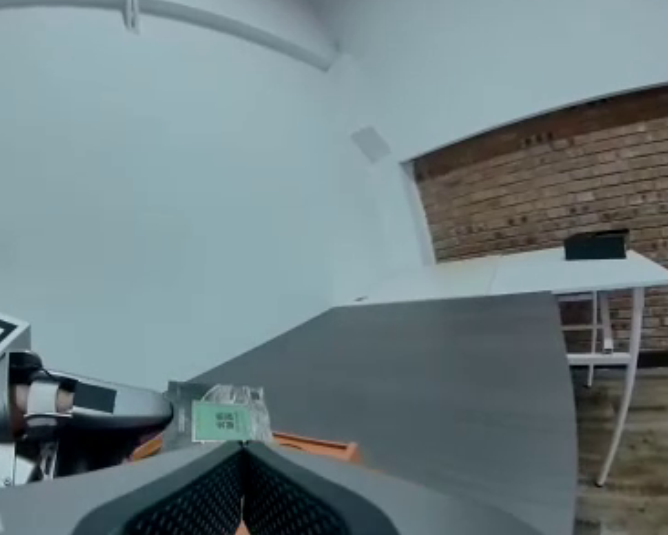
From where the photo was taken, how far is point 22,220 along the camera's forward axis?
36.8cm

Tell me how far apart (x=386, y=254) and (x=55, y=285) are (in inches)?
56.95

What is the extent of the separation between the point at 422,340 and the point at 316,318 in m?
0.485

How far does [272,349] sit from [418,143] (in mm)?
1333

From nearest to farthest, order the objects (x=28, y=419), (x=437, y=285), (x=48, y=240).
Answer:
(x=28, y=419), (x=48, y=240), (x=437, y=285)

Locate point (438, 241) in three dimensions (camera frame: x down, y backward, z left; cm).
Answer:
(-15.7, -171.0, -62.7)

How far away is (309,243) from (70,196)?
2.650ft

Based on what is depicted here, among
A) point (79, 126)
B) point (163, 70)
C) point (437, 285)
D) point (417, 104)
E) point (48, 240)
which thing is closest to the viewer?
point (48, 240)

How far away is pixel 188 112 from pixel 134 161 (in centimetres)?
27.5

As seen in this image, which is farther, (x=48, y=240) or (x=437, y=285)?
(x=437, y=285)

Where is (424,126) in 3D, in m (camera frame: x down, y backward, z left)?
(-0.741, -1.469, -0.501)

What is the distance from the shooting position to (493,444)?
0.269 meters

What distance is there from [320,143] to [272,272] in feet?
2.301

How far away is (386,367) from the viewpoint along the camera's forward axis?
0.520 meters

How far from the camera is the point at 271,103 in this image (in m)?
1.067

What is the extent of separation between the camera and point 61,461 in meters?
0.095

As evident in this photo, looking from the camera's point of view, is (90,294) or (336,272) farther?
(336,272)

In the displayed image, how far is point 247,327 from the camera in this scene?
2.646 ft

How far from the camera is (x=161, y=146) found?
0.673 m

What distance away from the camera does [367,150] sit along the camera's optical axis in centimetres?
158.0

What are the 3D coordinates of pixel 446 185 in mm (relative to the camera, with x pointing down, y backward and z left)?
(-468, -1616, -646)

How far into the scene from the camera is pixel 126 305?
0.536 meters

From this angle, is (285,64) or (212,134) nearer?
(212,134)
